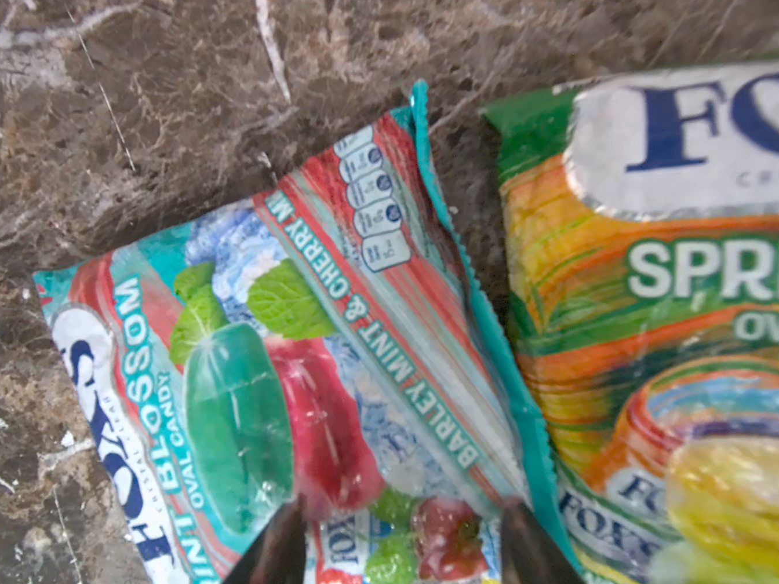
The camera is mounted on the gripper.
Seen from the camera, does reaching the yellow-green packet near (749, 316) from its right put the hand between the teal packet near (268, 347) and the yellow-green packet near (749, 316)?
Answer:
no
If the picture were reflected across its vertical centre line, is the teal packet near (268, 347) then to the right or left of the yellow-green packet near (749, 316)?
Answer:
right
